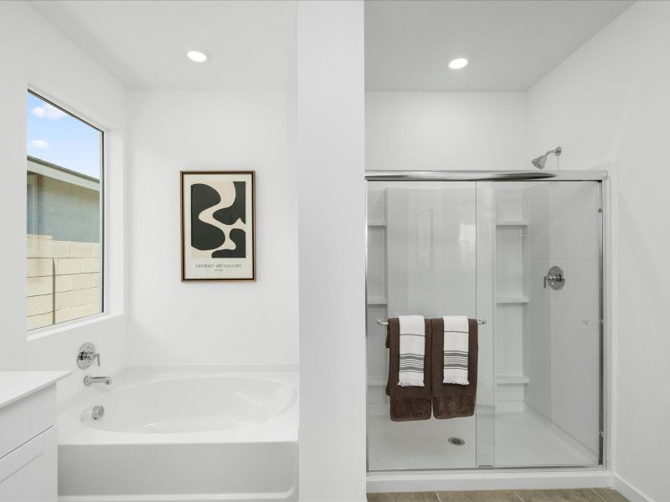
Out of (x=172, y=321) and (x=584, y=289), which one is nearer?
(x=584, y=289)

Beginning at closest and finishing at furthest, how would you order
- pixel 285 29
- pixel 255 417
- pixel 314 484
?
pixel 314 484 → pixel 285 29 → pixel 255 417

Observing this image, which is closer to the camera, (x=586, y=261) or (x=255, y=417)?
(x=586, y=261)

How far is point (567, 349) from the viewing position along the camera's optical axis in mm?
2062

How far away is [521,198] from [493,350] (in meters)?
0.86

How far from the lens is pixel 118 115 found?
2.49 m

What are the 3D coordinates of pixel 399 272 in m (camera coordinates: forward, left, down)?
(1.92, -0.35, 0.11)

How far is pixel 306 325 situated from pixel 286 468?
72 cm

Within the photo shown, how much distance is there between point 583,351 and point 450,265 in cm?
93

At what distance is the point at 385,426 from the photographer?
6.48 ft

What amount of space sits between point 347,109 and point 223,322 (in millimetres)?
1790

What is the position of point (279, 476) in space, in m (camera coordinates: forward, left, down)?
(1.71, 0.27, 1.08)

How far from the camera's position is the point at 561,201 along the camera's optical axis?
2.02 m

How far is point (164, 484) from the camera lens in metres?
1.69

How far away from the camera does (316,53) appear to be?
1598 millimetres

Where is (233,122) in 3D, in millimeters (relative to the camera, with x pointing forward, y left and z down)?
(2623, 747, -943)

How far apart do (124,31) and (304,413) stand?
2226 millimetres

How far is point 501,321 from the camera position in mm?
1973

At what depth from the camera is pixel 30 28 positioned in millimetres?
1798

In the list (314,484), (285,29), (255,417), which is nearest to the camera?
(314,484)

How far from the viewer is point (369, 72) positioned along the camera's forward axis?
8.20 feet

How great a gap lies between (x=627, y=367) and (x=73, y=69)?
350 cm

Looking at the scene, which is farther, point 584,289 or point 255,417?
point 255,417
